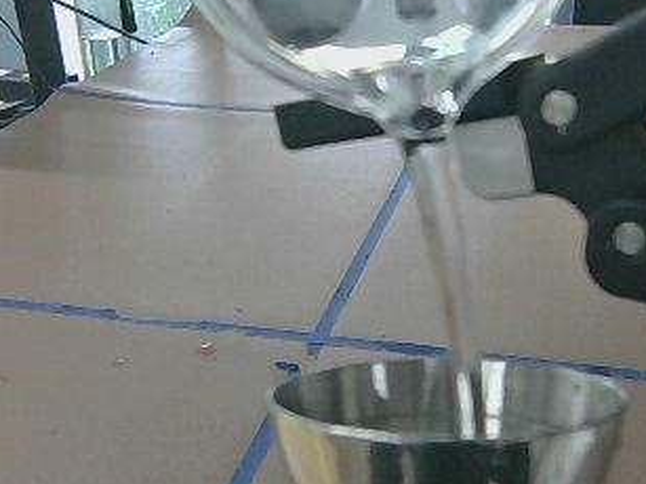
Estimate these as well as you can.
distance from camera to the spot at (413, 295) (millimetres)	626
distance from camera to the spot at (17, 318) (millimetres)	619
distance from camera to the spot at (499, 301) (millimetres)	613
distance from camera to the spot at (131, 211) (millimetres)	764
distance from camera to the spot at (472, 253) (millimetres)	673
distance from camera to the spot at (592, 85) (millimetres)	163
